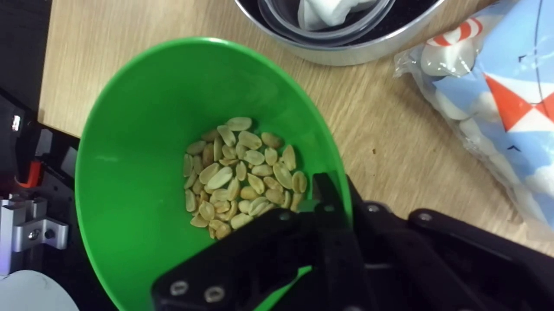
Input: Determine whether the spot at pixel (x=539, y=128) is positioned at a distance of less than 18 in from the camera.
Output: Yep
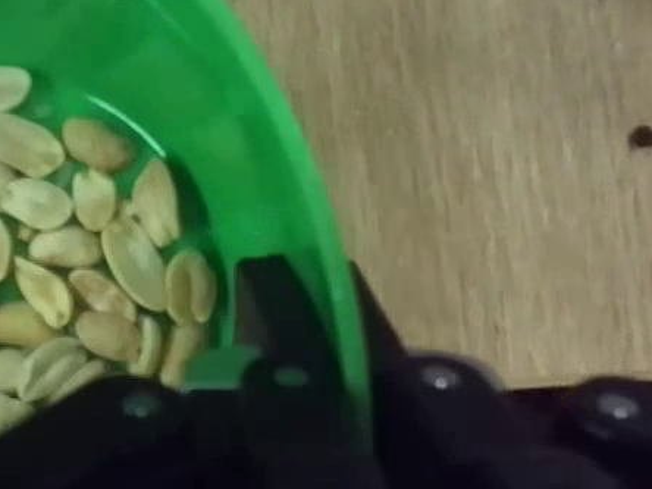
Input: Determine whether the spot at pixel (x=82, y=423) is positioned at a distance of less than 10 in from the camera.
Output: Yep
